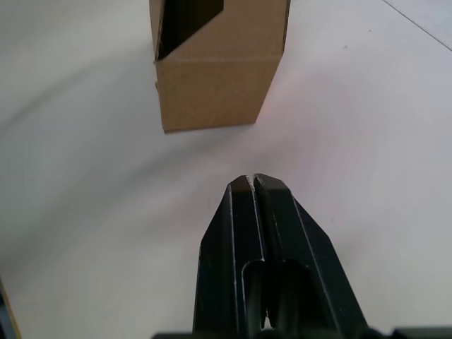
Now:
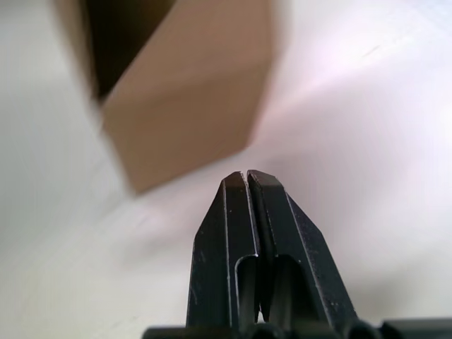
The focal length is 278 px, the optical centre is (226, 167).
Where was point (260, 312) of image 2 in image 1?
on the gripper
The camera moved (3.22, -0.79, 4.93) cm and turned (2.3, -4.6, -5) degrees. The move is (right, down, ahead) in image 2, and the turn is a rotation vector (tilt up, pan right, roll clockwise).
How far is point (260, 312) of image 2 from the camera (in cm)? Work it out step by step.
Match in image 1: it moves with the camera, so can't triangulate
Depth ≈ 6.7 cm
